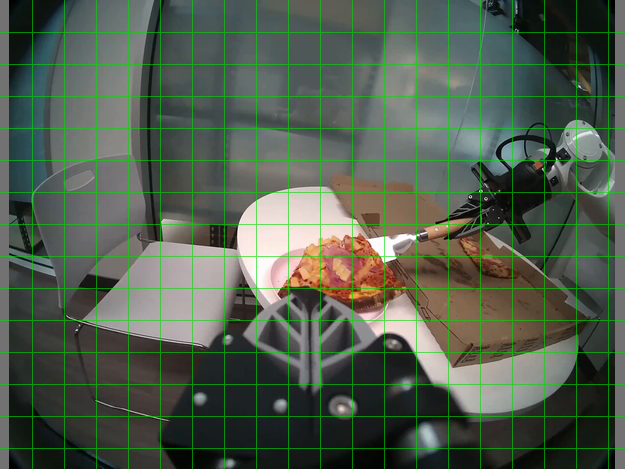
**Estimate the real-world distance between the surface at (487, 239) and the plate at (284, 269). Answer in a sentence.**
I'd say 66.6 cm.

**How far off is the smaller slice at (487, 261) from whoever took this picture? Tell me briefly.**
53.5 cm, roughly.

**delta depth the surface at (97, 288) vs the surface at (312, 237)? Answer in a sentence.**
That's about 60.8 cm.

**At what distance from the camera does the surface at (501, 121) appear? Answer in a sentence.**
That's 97.2 cm.

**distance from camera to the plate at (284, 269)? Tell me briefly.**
Close to 38.7 cm.

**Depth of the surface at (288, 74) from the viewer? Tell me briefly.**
Maybe 83.8 cm.

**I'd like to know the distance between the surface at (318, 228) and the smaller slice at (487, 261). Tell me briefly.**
roughly 43.7 cm

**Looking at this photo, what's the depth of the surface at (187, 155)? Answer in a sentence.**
It's about 94.0 cm away.

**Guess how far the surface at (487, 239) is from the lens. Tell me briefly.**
66.7 cm.

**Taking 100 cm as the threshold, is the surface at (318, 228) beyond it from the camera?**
No

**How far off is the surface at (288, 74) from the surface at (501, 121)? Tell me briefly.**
104.8 cm or so.

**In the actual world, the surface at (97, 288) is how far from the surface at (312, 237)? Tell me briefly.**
~140.7 cm

